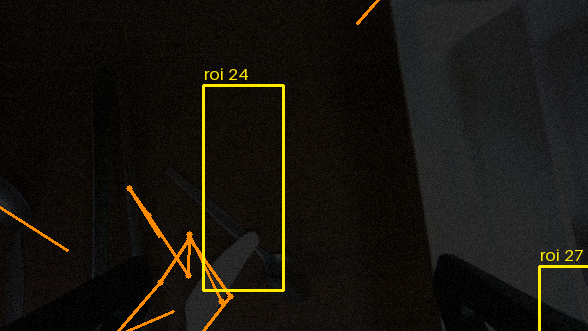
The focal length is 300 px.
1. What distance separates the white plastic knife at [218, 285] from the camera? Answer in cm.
21.8
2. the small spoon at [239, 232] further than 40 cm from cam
no
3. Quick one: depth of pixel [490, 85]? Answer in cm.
22.5
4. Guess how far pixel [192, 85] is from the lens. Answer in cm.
23.4
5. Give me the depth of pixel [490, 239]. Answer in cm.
23.5
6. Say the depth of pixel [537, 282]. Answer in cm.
21.1
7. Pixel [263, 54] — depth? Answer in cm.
24.0
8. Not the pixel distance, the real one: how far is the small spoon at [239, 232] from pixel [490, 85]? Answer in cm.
22.1
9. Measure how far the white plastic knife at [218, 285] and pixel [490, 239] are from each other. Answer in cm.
21.4
